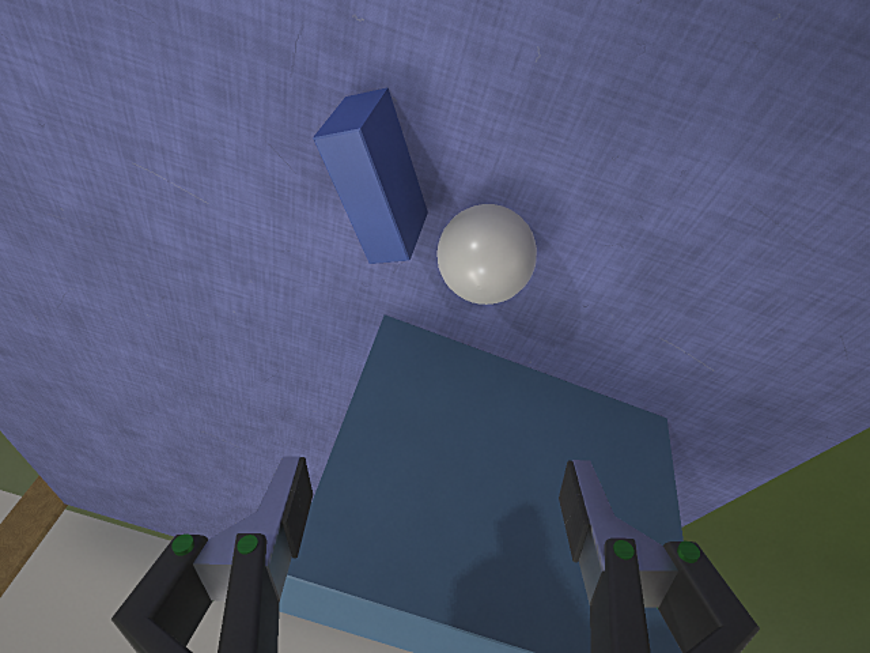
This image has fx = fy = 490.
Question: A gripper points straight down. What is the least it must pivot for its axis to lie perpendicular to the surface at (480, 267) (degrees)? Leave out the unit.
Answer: 25

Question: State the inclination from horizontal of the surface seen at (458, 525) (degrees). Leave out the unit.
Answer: 90

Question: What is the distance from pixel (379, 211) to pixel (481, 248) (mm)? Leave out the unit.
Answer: 48

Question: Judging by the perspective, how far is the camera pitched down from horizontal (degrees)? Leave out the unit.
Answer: 42

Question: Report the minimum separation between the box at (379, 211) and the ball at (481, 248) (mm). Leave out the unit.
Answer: 11

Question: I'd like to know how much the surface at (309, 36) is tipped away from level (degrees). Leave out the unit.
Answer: 0

